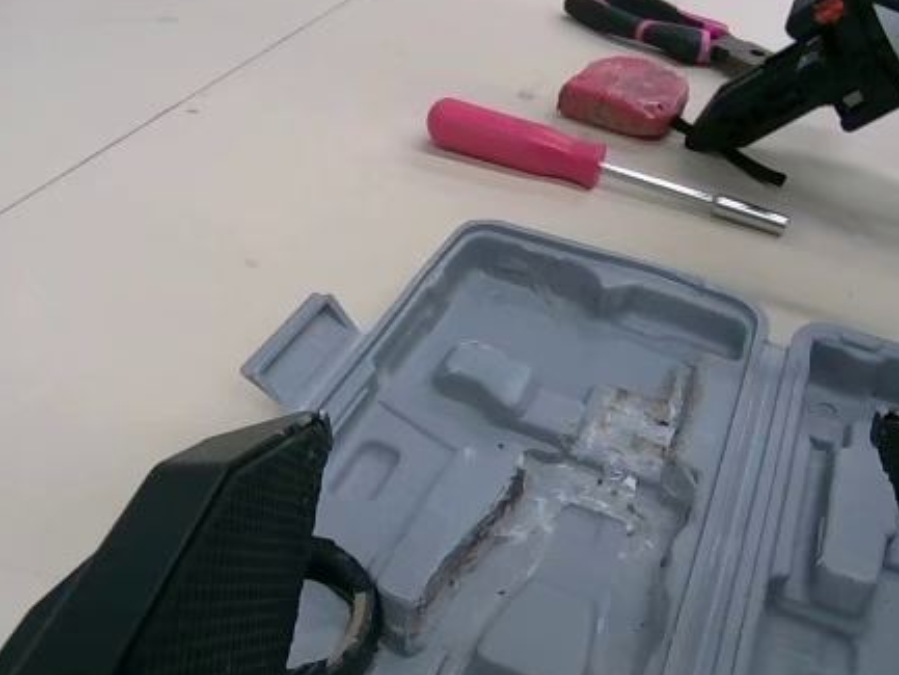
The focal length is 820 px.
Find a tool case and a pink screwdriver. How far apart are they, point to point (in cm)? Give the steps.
Tool case: at (615, 507), depth ≈ 23.8 cm
Pink screwdriver: at (472, 129), depth ≈ 38.1 cm
Gap in the image plane ≈ 16.2 cm
Depth gap = 38.1 − 23.8 = 14.3 cm
Total distance = √(gap in the image plane² + depth gap²) = √(16.2² + 14.3²) = 21.6 cm
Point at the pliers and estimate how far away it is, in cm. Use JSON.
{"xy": [623, 13], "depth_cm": 50.8}
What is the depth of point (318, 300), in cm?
24.6
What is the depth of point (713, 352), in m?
0.290
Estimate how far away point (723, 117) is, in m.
0.394
